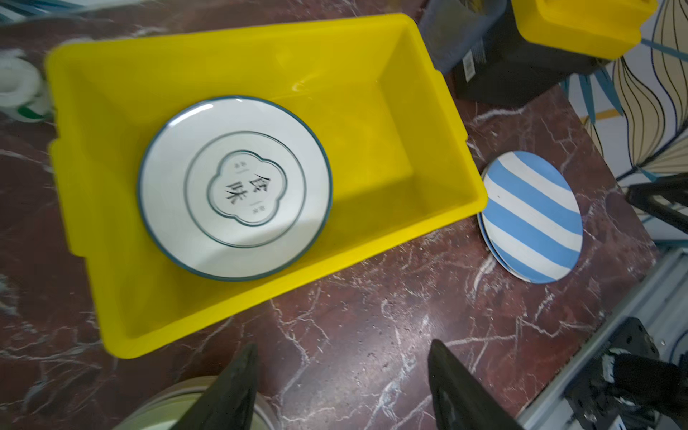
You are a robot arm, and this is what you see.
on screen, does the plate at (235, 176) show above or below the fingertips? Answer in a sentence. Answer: In the 2D image, the plate at (235, 176) is above the fingertips.
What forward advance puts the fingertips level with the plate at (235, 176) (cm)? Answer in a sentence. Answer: Moving straight along its axis, the tool tip reaches the level of the plate at (235, 176) after 21.6 cm.
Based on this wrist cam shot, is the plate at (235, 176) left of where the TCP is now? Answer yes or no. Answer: Yes
